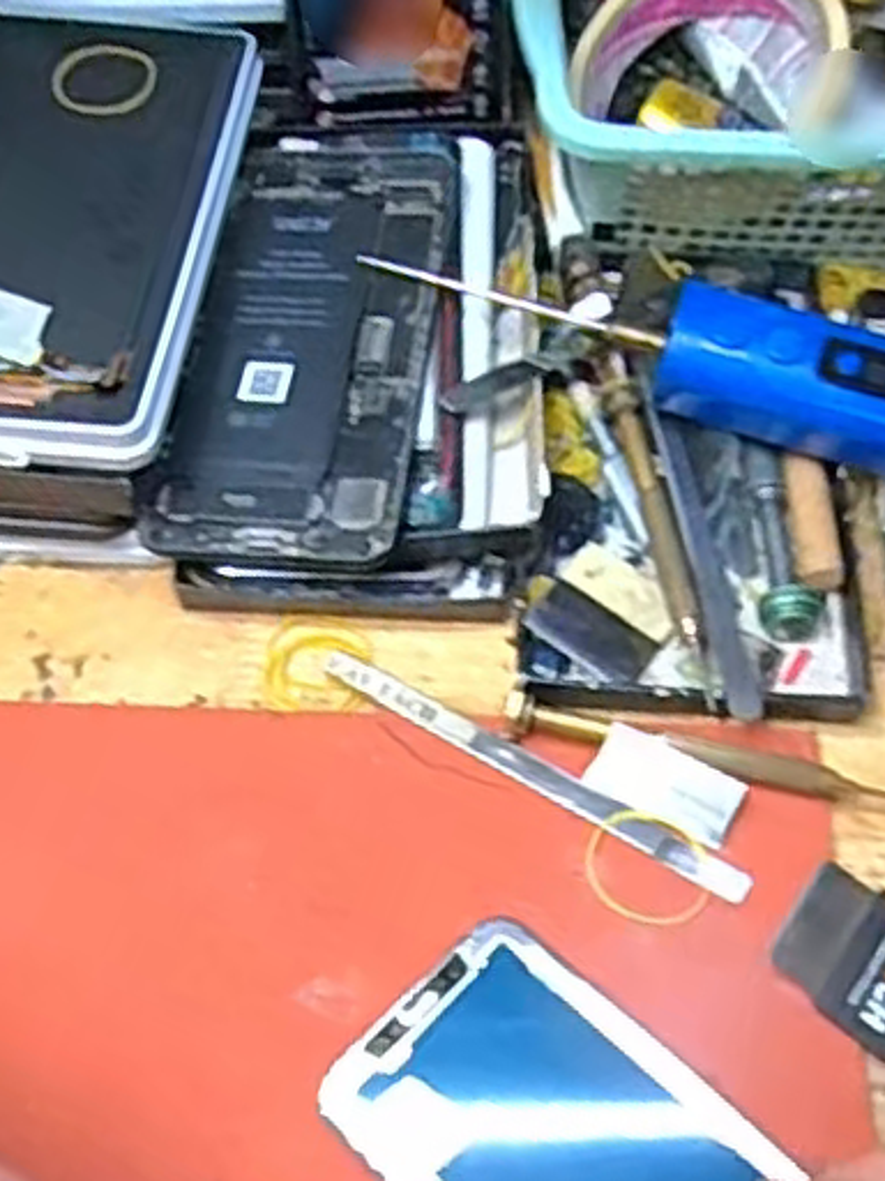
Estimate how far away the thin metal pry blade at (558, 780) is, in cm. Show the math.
Opposite edges: (329, 656), (747, 891)
Actual size parallel to the image plane ≈ 13.1 cm
Size in the image = √((747 − 329)² + (891 − 656)²) = 480 px
Focal length ≈ 1310 px
Distance from the camera = focal length × actual size / size in the image = 1310 × 13.1 / 480 = 35.8 cm
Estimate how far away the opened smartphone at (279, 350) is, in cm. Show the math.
Opposite edges: (360, 135), (271, 567)
Actual size parallel to the image plane ≈ 14.0 cm
Size in the image = √((360 − 271)² + (567 − 135)²) = 441 px
Distance from the camera = focal length × actual size / size in the image = 1310 × 14.0 / 441 = 41.6 cm
